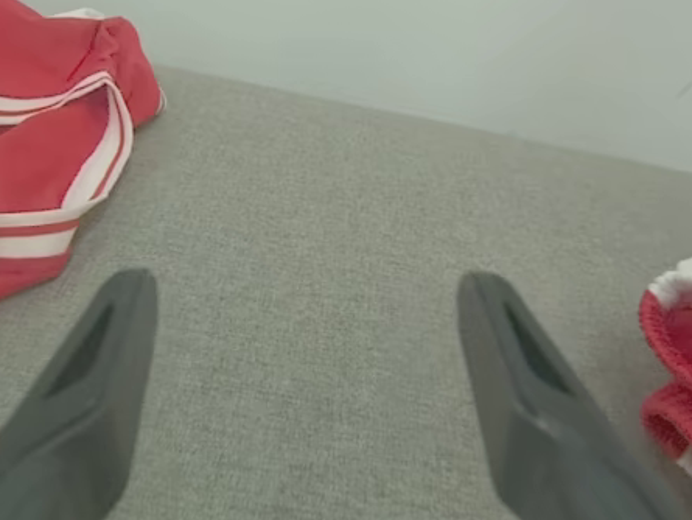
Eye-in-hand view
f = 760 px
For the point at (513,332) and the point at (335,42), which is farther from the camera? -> the point at (335,42)
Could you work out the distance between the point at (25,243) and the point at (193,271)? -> 5.9 centimetres
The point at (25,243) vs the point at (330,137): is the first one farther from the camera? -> no
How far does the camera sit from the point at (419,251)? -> 30.3 centimetres
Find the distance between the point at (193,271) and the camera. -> 26.7 centimetres
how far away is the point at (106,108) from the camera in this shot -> 32.2 centimetres
